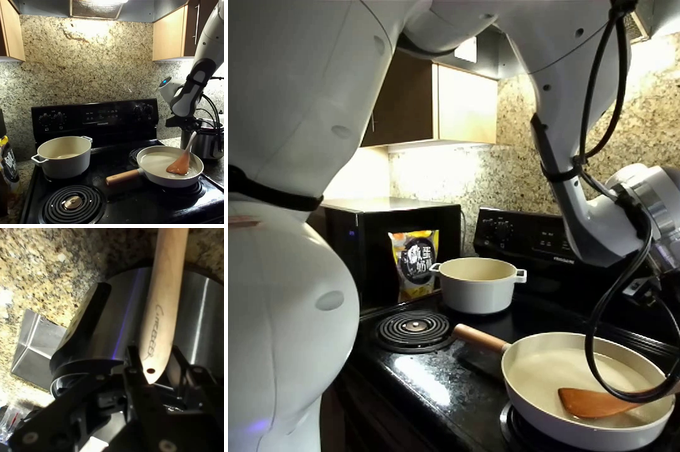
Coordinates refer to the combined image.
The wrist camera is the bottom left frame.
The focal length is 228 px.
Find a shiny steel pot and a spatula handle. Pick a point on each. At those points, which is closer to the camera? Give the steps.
Shiny steel pot: pixel (201, 318), depth ≈ 23.5 cm
Spatula handle: pixel (165, 290), depth ≈ 15.0 cm
Comparison: 15.0 < 23.5
Closer: spatula handle
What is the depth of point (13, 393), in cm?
109.9
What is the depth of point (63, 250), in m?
0.348
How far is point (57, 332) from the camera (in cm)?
84.3
